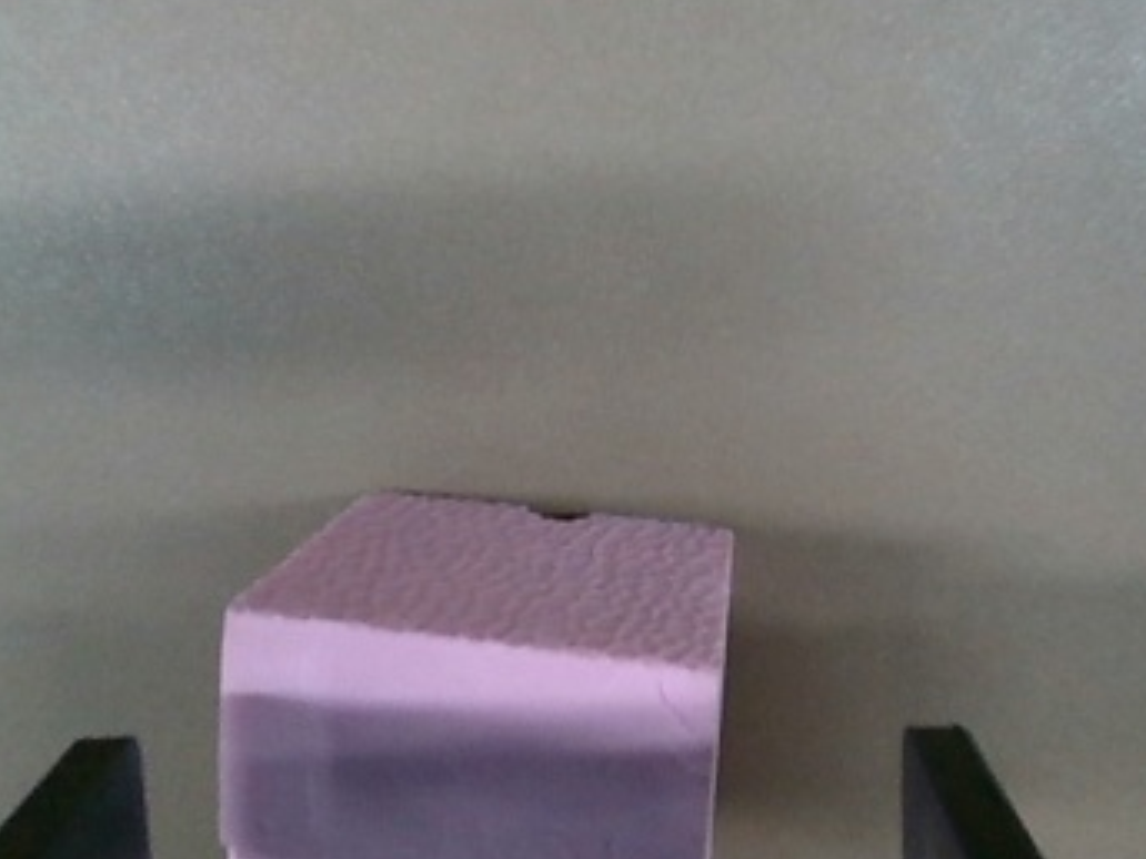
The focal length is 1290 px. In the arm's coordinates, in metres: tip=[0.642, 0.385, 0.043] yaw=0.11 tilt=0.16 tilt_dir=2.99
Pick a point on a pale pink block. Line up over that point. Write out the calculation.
Pale pink block: at (491, 790)
Where the gripper would land: (529, 747)
Error right in the picture ≈ -0.001 m
Error up in the picture ≈ 0.003 m
Picture right, in the arm's axes = (cos(yaw), sin(yaw)) = (cos(0.11), sin(0.11)) = (0.994, 0.110)
Picture up, in the arm's axes = (-sin(yaw), cos(yaw)) = (-0.110, 0.994)
Move = error right × picture right + error up × picture up = -0.001 × (0.994, 0.110) + 0.003 × (-0.110, 0.994) = (-0.001, 0.003) m
Target = tip + move = (0.642, 0.385) + (-0.001, 0.003) = (0.641, 0.388) m
Length of the move = √((-0.001)² + 0.003²) = 0.003 m
Lined up already (within 0.02 m)? 0.003 < 0.02, so yes
